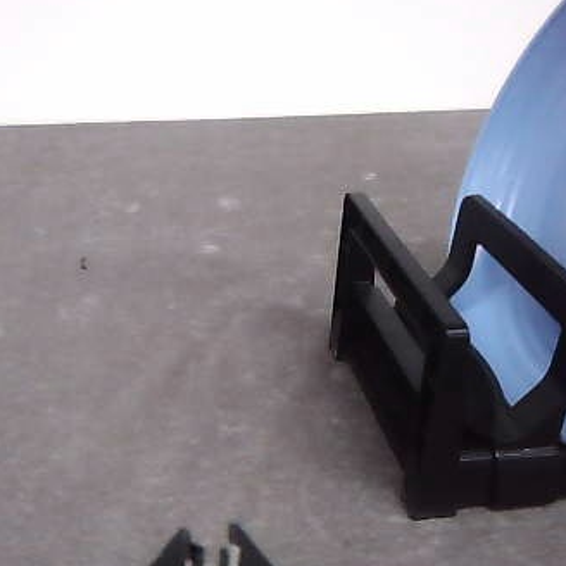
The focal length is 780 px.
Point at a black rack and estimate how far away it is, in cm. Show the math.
Pixel: (471, 449)
Opposite edges: (518, 229), (546, 503)
Span in the image = √((546 − 518)² + (503 − 229)²) = 275 px
Physical span ≈ 10.4 cm
Distance = focal length × physical span ÷ span in the image = 780 × 10.4 ÷ 275 = 29.5 cm
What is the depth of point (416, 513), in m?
0.285
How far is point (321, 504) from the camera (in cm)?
29.5
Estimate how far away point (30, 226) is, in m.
0.518
